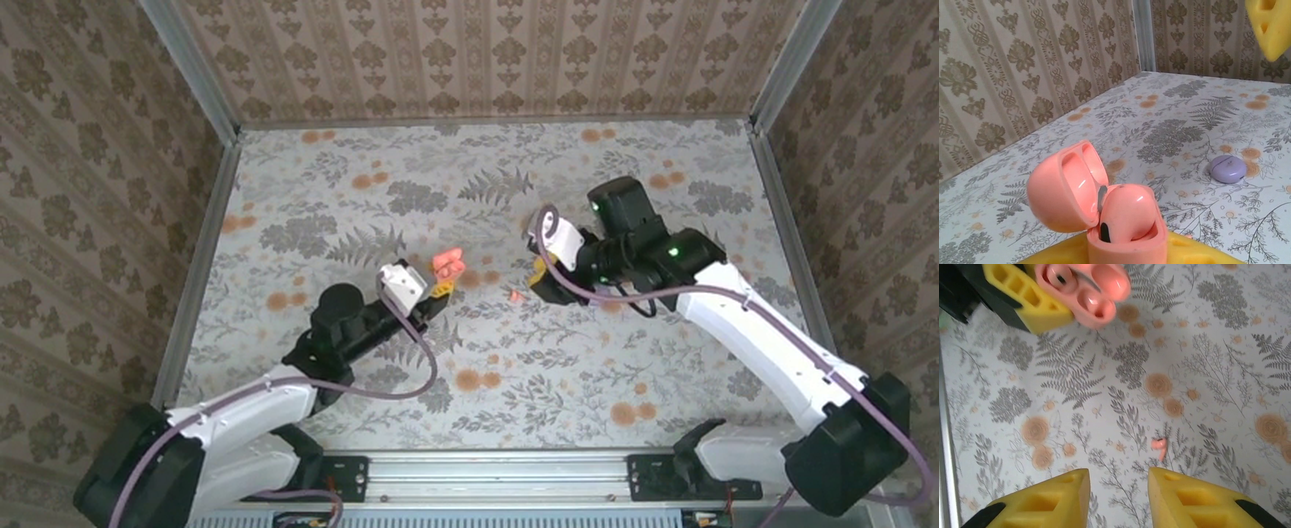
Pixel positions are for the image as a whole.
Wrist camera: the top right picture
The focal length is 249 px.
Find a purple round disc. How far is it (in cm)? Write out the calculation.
Location: (1228, 168)
Edge pixels: (1209, 169), (1246, 169)
Apparent size = 1246 - 1209 = 37 px
True size: about 4.9 cm
Depth = focal length * true size / apparent size = 249 * 4.9 / 37 = 33.0 cm
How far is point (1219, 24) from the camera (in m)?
0.668
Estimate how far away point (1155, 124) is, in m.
0.523
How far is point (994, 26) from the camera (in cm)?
50.4
